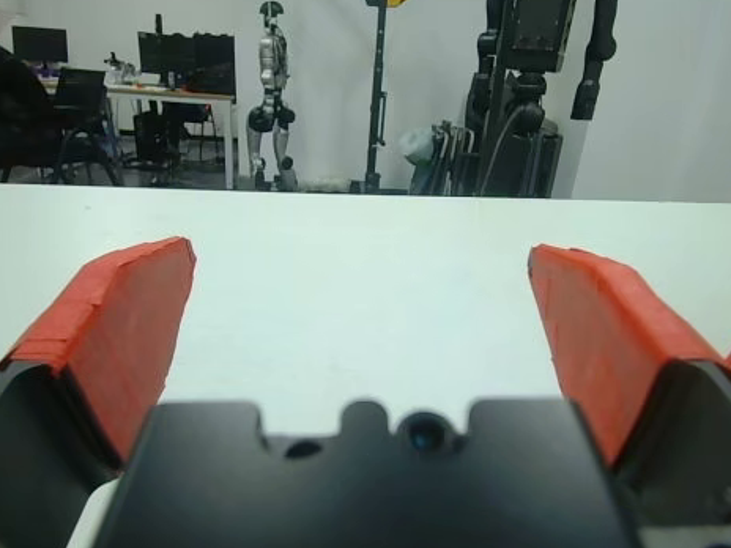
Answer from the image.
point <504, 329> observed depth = 31.5 cm.
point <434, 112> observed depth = 270.1 cm.
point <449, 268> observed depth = 43.3 cm.
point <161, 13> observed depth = 317.1 cm.
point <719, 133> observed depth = 260.7 cm.
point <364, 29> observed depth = 249.4 cm.
